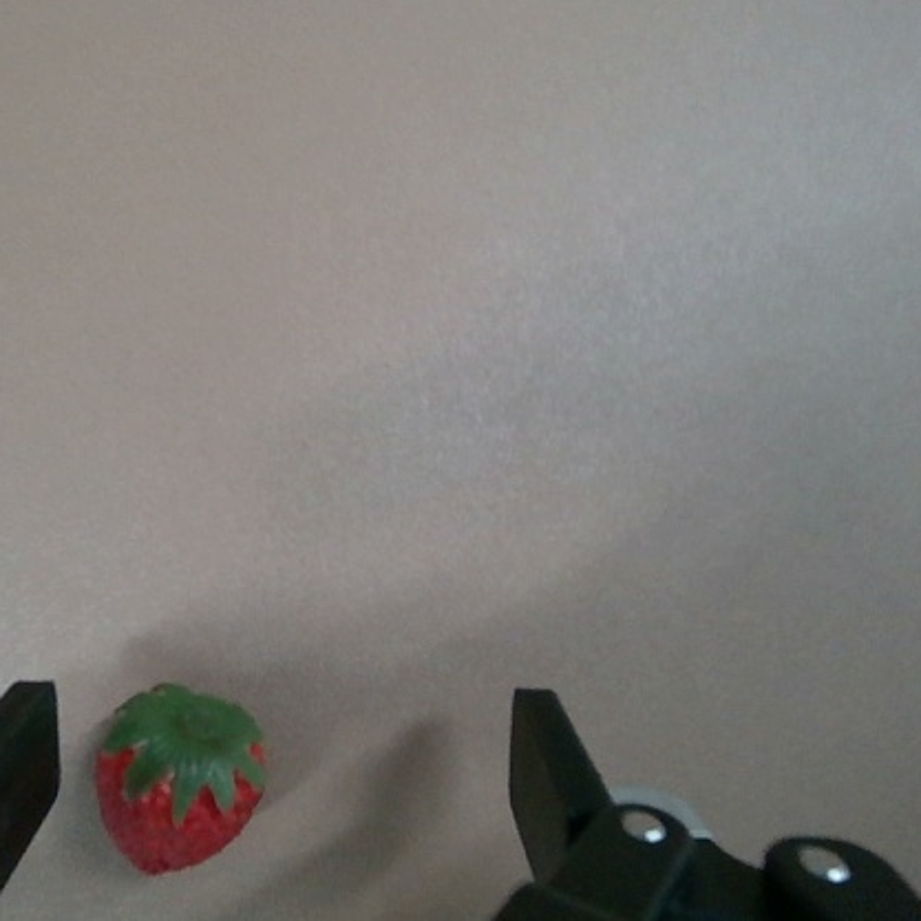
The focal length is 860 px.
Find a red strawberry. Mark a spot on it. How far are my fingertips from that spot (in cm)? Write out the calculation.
Where the fingertips would meet: pixel (284, 744), depth ~ 16.4 cm
Red strawberry: pixel (182, 752), depth ~ 15.3 cm
Forward = object depth - fingertip depth = 15.3 - 16.4 = -1.1 cm
Right of the fingertips ~ -1.8 cm
Down from the fingertips ~ -0.3 cm
Straight-line distance = sqrt(forward**2 + right**2 + down**2) = sqrt((-1.1)**2 + (-1.8)**2 + (-0.3)**2) = 2.1 cm
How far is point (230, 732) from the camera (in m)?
0.160
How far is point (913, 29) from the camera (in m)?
0.223
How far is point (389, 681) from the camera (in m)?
0.181
